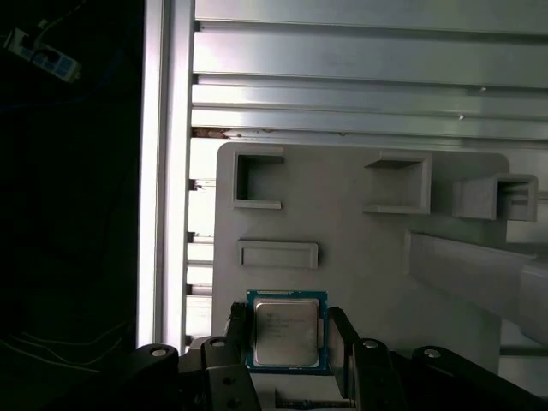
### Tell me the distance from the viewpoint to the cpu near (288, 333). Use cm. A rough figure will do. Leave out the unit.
15

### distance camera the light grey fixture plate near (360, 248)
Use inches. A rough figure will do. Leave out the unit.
10

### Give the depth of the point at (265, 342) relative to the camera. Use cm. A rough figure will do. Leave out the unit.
15

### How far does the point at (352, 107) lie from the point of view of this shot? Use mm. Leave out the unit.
256

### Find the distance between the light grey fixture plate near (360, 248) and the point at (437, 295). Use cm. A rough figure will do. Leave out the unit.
7

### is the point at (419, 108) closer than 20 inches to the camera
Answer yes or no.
yes

